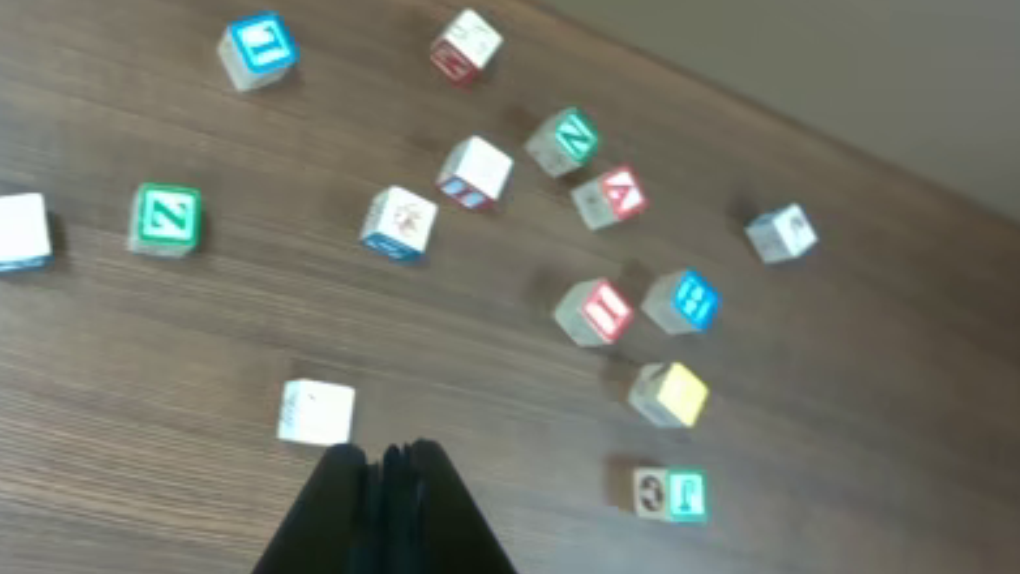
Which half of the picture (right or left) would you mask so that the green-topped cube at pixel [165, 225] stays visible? right
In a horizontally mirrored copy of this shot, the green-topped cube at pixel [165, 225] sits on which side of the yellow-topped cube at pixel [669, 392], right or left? right
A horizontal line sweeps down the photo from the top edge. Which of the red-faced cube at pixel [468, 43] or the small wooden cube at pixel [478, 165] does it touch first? the red-faced cube
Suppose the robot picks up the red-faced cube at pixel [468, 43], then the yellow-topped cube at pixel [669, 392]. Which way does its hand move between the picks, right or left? right
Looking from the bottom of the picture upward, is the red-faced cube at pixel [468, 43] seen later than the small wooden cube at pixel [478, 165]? yes
